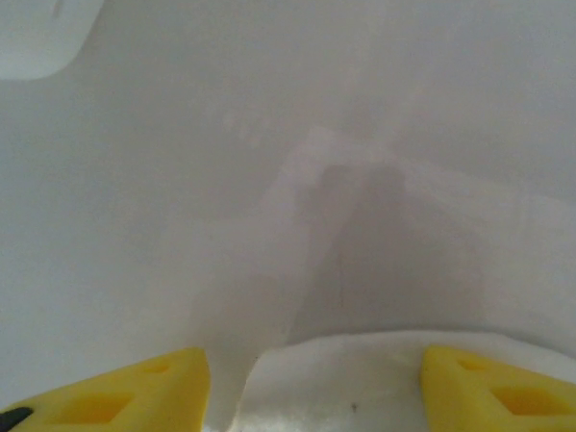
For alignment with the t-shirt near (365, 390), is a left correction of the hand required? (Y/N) N.
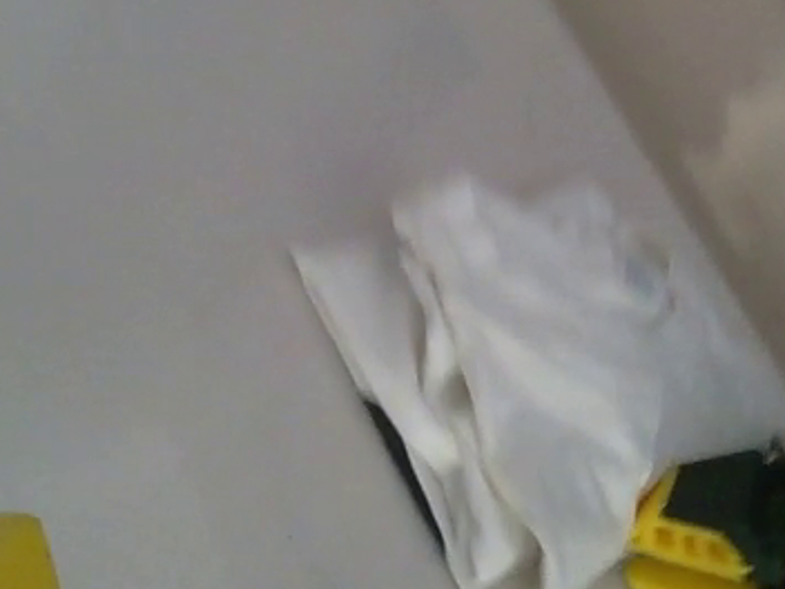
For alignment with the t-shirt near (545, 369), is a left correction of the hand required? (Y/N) N.
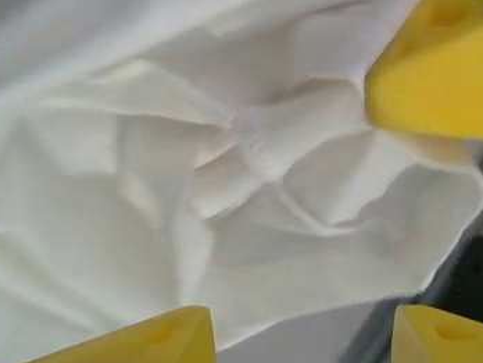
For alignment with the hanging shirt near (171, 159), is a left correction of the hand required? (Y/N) Y.
